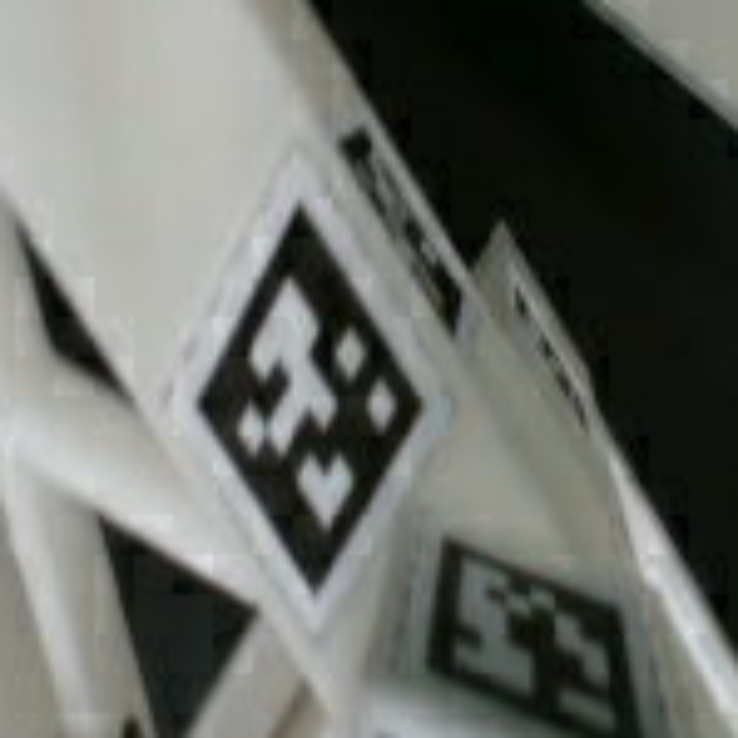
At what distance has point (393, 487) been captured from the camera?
0.299ft

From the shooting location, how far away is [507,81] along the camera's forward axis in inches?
7.06

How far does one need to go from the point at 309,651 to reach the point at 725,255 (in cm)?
12.5

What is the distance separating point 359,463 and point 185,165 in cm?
2.7

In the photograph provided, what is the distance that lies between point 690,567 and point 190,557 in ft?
0.44

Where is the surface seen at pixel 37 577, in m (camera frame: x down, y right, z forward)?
(0.015, -0.043, 0.105)

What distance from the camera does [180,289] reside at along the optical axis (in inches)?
3.66

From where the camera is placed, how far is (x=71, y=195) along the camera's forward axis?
9.4 centimetres

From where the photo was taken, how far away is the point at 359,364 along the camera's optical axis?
9.0 centimetres

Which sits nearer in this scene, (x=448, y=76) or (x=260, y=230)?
(x=260, y=230)

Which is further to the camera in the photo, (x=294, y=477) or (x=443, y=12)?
(x=443, y=12)

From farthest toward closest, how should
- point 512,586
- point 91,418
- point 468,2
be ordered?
point 468,2 → point 91,418 → point 512,586

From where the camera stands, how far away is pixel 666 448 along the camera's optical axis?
184 mm

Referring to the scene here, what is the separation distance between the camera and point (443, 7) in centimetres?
18.0

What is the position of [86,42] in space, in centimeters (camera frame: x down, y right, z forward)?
(-2.1, -3.2, 9.1)

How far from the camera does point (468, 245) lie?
185 millimetres

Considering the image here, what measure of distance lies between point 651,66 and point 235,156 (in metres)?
0.12

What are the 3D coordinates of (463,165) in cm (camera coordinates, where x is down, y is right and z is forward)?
(-2.7, 2.2, 18.3)

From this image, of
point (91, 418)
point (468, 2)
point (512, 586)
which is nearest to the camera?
point (512, 586)

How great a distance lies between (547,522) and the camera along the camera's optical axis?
89 millimetres

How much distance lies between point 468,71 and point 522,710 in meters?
0.13

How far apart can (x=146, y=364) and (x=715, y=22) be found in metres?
0.11
